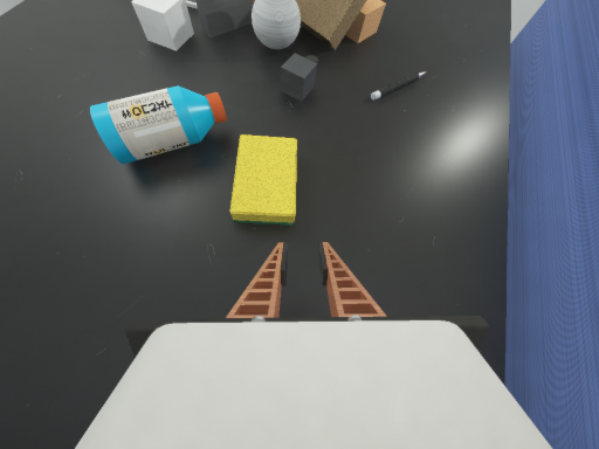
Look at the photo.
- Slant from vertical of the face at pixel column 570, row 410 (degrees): 0
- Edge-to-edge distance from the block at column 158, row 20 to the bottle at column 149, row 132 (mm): 126
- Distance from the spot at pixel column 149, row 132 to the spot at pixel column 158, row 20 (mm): 194
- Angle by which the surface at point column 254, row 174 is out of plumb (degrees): 90
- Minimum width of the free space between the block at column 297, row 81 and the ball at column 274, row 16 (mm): 37
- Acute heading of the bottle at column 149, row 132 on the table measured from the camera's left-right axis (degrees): 26
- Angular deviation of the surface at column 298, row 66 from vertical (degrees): 90
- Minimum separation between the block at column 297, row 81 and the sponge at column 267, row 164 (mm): 84
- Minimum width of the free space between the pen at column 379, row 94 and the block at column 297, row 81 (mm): 79
